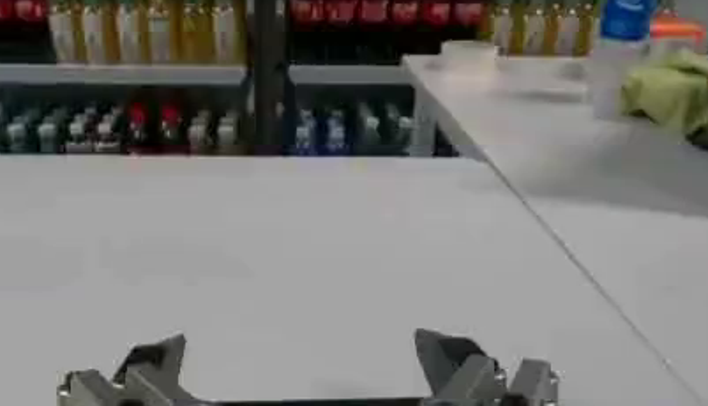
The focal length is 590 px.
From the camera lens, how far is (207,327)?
1.153 feet

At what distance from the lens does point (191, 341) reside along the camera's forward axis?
0.338m

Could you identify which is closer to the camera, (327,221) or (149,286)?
(149,286)

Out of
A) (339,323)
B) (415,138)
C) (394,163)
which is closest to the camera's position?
(339,323)

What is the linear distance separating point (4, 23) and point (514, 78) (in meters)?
1.080

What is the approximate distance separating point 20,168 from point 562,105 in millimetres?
728

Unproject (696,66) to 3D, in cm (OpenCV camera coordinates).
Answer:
(45.9, -18.3, 84.7)

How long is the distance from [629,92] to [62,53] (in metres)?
1.125

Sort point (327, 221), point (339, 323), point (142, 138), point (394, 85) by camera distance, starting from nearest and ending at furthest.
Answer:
1. point (339, 323)
2. point (327, 221)
3. point (142, 138)
4. point (394, 85)

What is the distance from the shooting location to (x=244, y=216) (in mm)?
493

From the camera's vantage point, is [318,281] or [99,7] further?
[99,7]

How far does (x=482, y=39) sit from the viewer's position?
1.383 metres

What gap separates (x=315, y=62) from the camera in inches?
51.97

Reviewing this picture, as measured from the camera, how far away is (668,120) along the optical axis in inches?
31.82

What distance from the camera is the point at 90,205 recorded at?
1.607 feet

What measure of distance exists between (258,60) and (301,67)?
0.108 metres

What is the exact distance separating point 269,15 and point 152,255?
2.856 ft

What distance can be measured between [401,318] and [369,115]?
1.120m

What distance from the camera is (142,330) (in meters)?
0.342

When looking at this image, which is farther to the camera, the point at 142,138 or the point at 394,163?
the point at 142,138

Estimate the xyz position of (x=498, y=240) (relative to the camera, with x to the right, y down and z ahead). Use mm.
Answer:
(115, 31, 486)

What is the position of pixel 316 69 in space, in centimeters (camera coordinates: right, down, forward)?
(-8.5, -29.5, 131.2)

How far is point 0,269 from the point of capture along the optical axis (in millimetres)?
390
